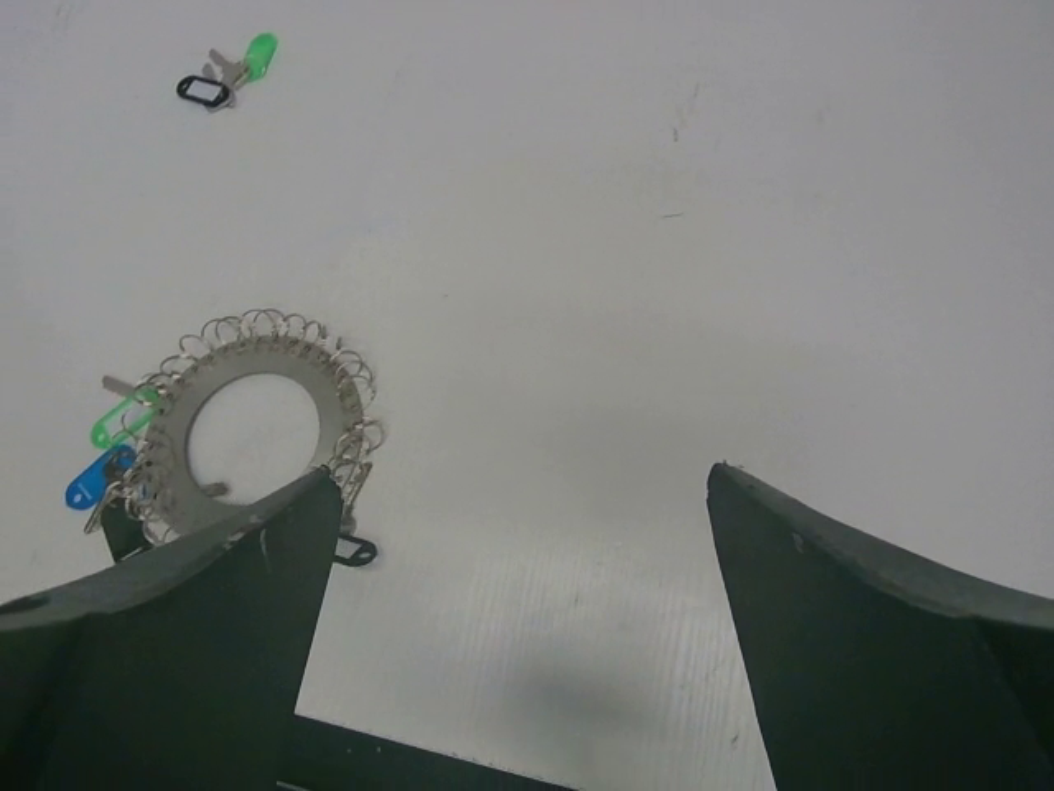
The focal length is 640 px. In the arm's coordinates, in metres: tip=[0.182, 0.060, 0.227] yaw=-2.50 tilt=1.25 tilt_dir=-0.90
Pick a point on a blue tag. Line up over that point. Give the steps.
Blue tag: pixel (86, 490)
Where the gripper would land: (559, 578)
Offset right in the image ≈ -0.290 m
Offset up in the image ≈ 0.054 m
Image right, in the arm's axes = (cos(yaw), sin(yaw)) = (cos(-2.50), sin(-2.50)) = (-0.801, -0.598)
Image up, in the arm's axes = (-sin(yaw), cos(yaw)) = (0.598, -0.801)
Move = offset right × image right + offset up × image up = -0.290 × (-0.801, -0.598) + 0.054 × (0.598, -0.801) = (0.265, 0.130) m
Goal = tip + move = (0.182, 0.060) + (0.265, 0.130) = (0.447, 0.190) m
Length of the move = √(0.265² + 0.130²) = 0.295 m
Lined up to begin with (within 0.02 m)? 0.295 ≥ 0.02, so no
